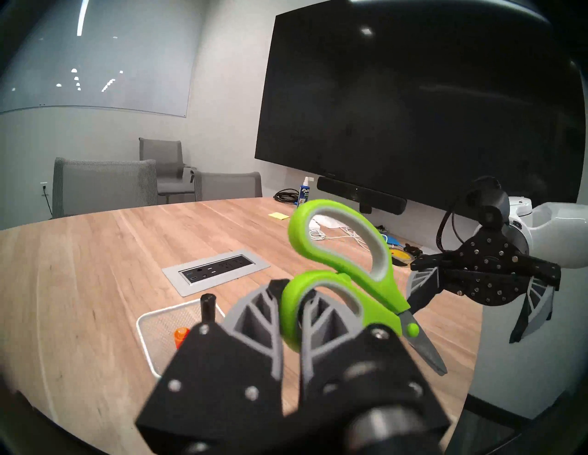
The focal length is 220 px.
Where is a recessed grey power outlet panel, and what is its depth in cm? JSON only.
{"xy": [216, 269], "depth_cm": 54.4}
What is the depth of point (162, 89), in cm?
207.4
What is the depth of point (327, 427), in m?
0.044
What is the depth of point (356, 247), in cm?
86.6
